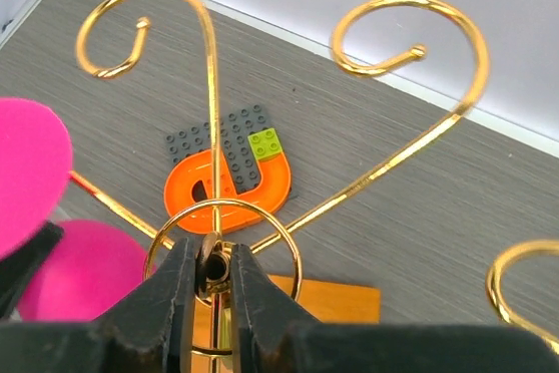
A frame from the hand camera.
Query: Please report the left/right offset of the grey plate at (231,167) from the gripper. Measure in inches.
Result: 0.5 inches right
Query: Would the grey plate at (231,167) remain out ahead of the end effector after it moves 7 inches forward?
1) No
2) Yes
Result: 2) Yes
